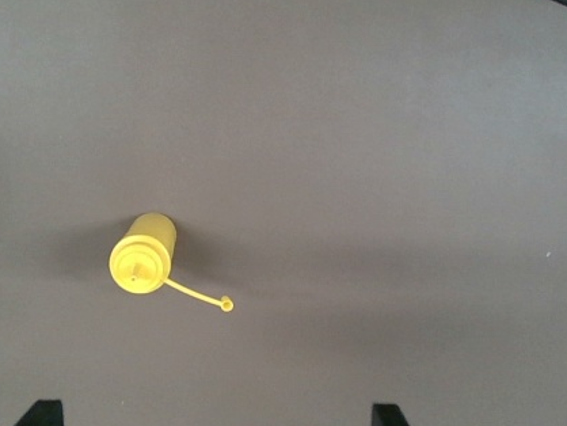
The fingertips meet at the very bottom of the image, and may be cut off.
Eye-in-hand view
Question: In the left-right direction, how far is the yellow squeeze bottle at x=140, y=259 from the fingers? (in centimeters) No need to be exact. Digits only. Use signs: + is left.
Answer: 8

Question: How far forward must the end effector still travel before its fingertips draw level with the yellow squeeze bottle at x=140, y=259? (in centimeters) No need to be exact. Digits only.
Answer: 24

